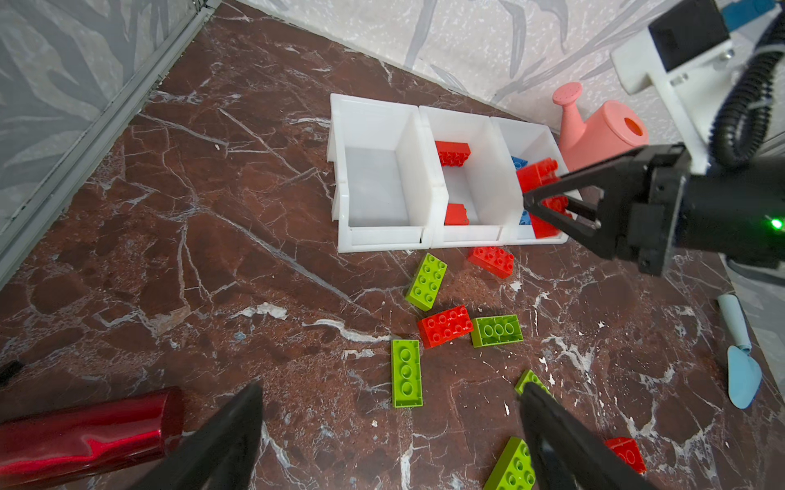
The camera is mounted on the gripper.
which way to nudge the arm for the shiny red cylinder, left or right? left
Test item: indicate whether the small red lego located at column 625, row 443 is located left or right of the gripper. right
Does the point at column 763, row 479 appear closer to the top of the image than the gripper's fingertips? no
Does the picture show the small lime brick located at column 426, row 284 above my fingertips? yes
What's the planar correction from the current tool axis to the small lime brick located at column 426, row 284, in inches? right 1.9 / down 4.4
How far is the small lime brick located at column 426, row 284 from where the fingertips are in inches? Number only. 10.1
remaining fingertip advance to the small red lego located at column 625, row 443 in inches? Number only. 5.4
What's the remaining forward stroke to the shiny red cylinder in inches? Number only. 2.2
